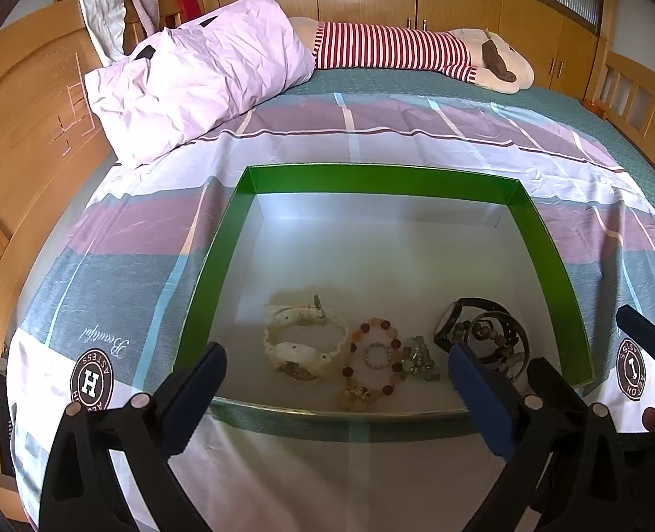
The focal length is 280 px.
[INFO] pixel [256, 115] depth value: 494mm.
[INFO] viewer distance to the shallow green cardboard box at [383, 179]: 244mm.
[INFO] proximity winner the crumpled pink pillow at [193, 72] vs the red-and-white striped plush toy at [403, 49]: The crumpled pink pillow.
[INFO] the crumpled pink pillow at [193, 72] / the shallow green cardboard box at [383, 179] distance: 451mm.
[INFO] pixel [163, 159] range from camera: 422mm.
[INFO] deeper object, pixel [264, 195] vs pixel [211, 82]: Pixel [211, 82].
